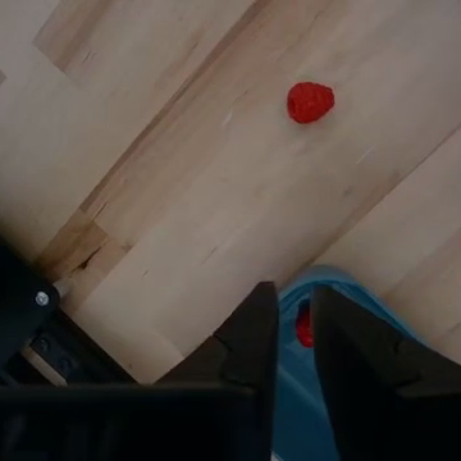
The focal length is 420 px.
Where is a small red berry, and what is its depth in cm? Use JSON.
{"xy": [310, 97], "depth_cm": 23.4}
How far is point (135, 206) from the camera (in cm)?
27.9
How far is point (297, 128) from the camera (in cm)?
25.4
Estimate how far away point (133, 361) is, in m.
0.305
